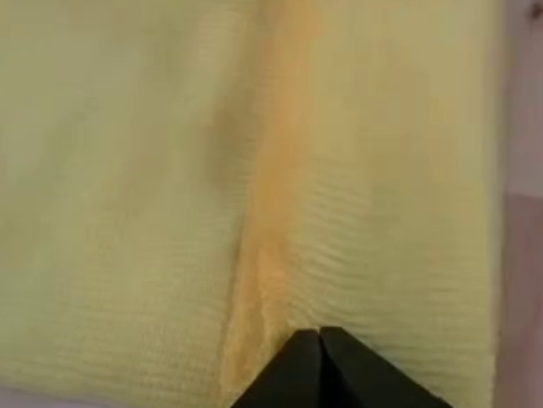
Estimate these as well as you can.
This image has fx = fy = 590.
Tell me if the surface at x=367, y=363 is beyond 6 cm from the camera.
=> yep
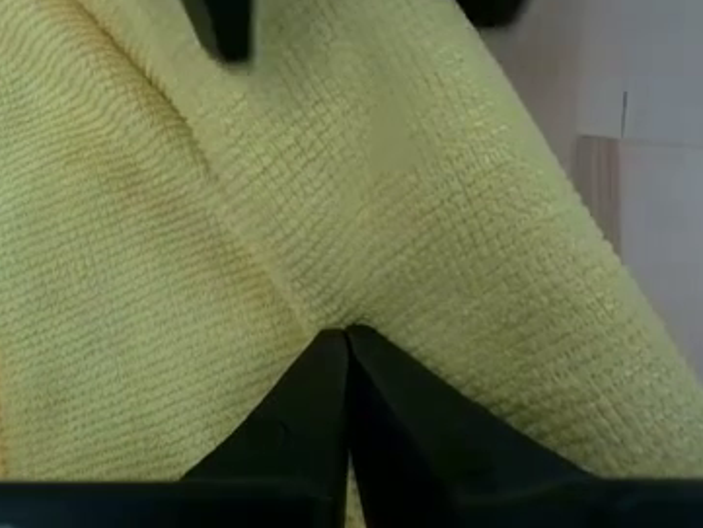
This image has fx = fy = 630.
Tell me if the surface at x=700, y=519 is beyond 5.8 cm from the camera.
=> nope
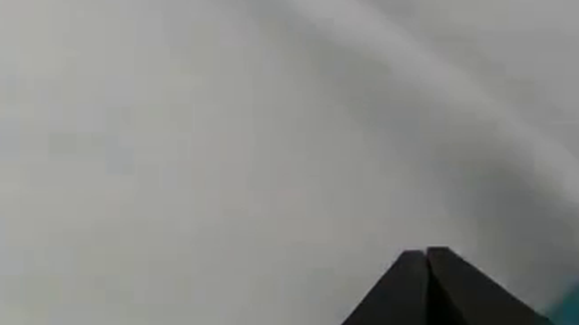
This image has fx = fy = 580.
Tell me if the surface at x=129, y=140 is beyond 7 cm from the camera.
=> yep
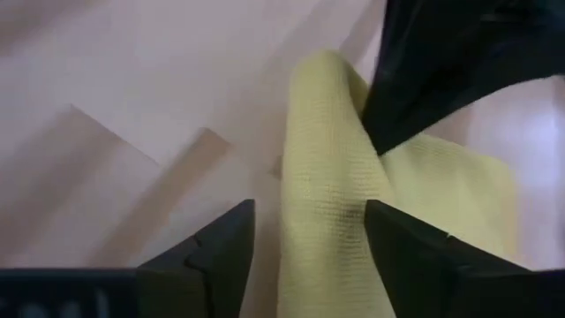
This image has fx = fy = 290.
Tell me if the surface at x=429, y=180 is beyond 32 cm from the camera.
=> nope
